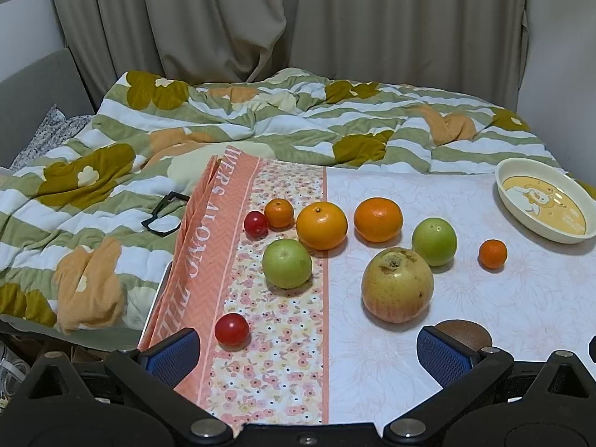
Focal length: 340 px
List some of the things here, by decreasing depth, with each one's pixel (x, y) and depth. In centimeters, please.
- gray patterned pillow: [55, 128], 100.0 cm
- black eyeglasses: [164, 202], 78.1 cm
- orange fruit: [278, 212], 41.2 cm
- red cherry tomato: [255, 223], 40.4 cm
- orange fruit: [376, 220], 38.4 cm
- orange fruit: [322, 225], 37.5 cm
- orange fruit: [493, 253], 35.6 cm
- green apple: [434, 239], 35.1 cm
- green apple: [287, 264], 33.6 cm
- red cherry tomato: [232, 329], 30.3 cm
- green apple: [397, 284], 29.4 cm
- brown kiwi: [473, 335], 27.1 cm

